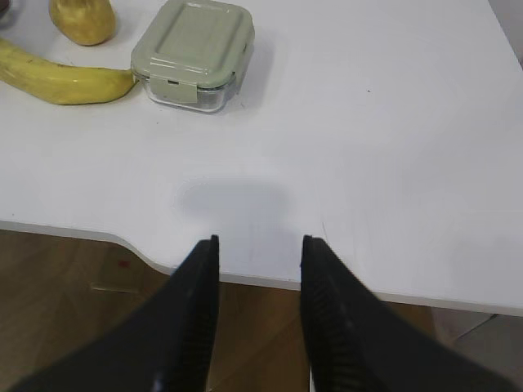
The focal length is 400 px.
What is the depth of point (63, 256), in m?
1.244
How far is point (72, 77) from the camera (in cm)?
39.4
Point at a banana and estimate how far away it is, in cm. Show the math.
Location: (57, 83)
Endpoints: (57, 104), (66, 65)
Size in the image = sqrt((66 - 57)^2 + (104 - 65)^2) = 40 px
Physical size: about 4.1 cm
Depth = focal length * physical size / size in the image = 400 * 4.1 / 40 = 41.0 cm
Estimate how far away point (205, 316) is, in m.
0.094
